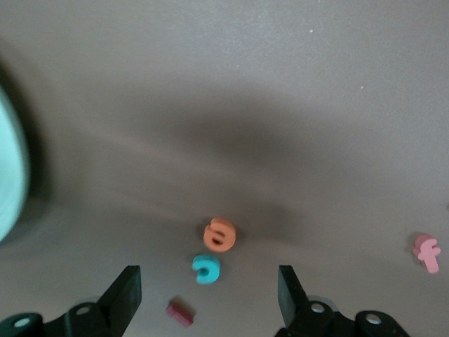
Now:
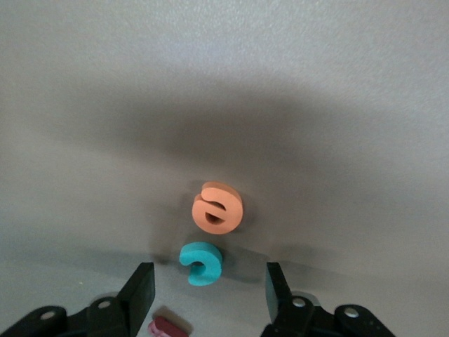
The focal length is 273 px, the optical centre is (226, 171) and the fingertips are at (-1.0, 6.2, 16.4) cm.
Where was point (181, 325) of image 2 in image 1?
[189, 309]
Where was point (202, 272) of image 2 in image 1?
[206, 275]
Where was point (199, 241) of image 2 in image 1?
[206, 253]
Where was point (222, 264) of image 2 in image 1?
[220, 269]
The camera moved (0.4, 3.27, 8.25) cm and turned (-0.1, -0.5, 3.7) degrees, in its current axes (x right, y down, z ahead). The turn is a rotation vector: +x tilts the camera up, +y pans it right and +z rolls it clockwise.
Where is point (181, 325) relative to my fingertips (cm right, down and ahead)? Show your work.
In image 1: (189, 309)
Lens distortion: small
With the camera's turn undone = (189, 309) rotated by (0.1, 0.5, -3.7) degrees = (200, 310)
Parallax in x = 200 - 181 = 19 px
Pixels from centre = 200 - 226 = -26 px
Depth = (focal length * move right - pixels from centre * move ahead) / parallax = (273 * 0.4 - (-26) * 8.25) / 19 = (109.2 - (-214.5)) / 19 = 323.7 / 19 = 17.0 cm
Right of the camera = (x - centre x) * depth / focal length = (181 - 226) * 17.0 / 273 = -2.8 cm
Down from the camera = (y - centre y) * depth / focal length = (325 - 171) * 17.0 / 273 = 9.6 cm
From the fingertips = (right, down, depth) - fingertips = (-2.8, 9.6, 17.0) - (-1.0, 6.2, 16.4) = (-1.8, 3.4, 0.6) cm
Is that point where the fingertips would close? no
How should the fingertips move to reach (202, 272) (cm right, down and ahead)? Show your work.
In image 1: (206, 275)
Lens distortion: small
With the camera's turn undone = (206, 275) rotated by (0.1, 0.5, -3.7) degrees = (215, 275)
Parallax in x = 215 - 202 = 13 px
Pixels from centre = 215 - 226 = -11 px
Depth = (focal length * move right - pixels from centre * move ahead) / parallax = (273 * 0.4 - (-11) * 8.25) / 13 = (109.2 - (-90.75)) / 13 = 199.95 / 13 = 15.4 cm
Right of the camera = (x - centre x) * depth / focal length = (202 - 226) * 15.4 / 273 = -1.4 cm
Down from the camera = (y - centre y) * depth / focal length = (272 - 171) * 15.4 / 273 = 5.7 cm
From the fingertips = (right, down, depth) - fingertips = (-1.4, 5.7, 15.4) - (-1.0, 6.2, 16.4) = (-0.4, -0.5, -1.0) cm
Is that point where the fingertips would close? yes
